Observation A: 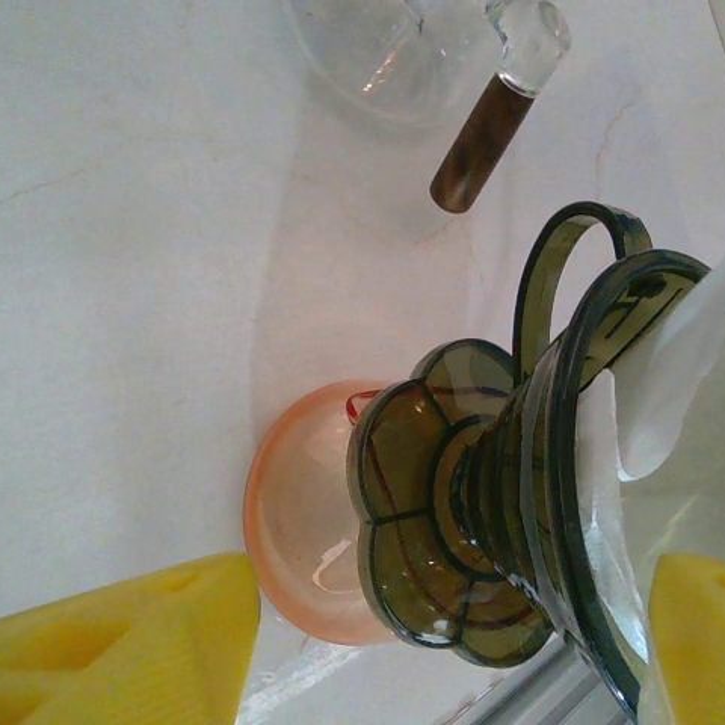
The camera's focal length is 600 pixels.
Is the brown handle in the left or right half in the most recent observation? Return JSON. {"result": "right"}
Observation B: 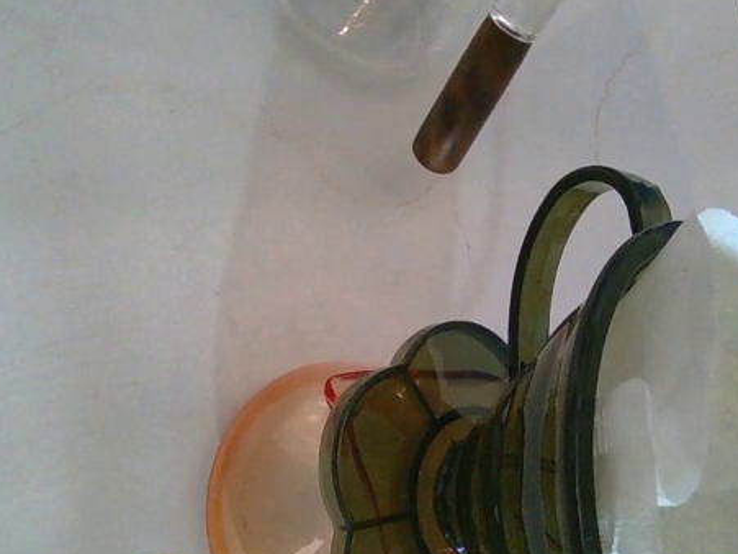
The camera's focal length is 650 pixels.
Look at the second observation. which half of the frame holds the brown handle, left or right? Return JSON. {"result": "right"}
